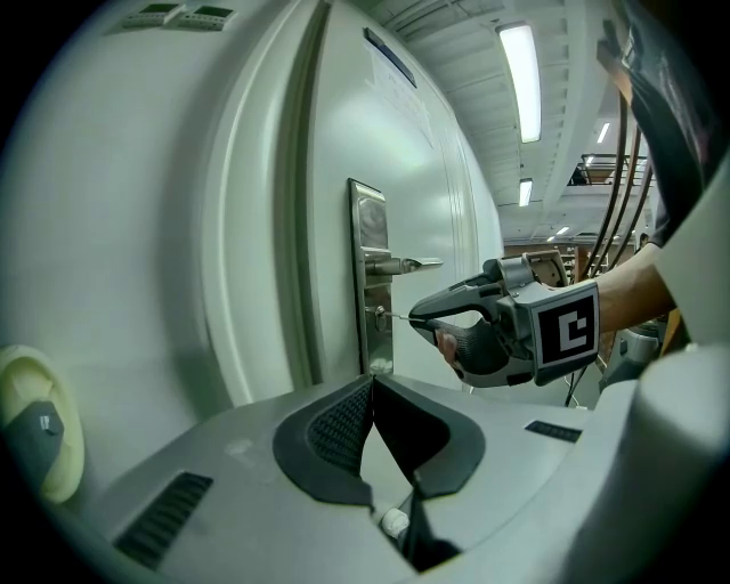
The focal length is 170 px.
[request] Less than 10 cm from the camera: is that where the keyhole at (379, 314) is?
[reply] no
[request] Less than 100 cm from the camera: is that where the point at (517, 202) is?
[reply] no
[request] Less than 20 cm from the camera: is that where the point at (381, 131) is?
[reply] no
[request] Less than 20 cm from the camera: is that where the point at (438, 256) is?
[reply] no
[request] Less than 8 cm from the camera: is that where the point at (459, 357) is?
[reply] no
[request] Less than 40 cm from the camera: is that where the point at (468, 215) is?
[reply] no
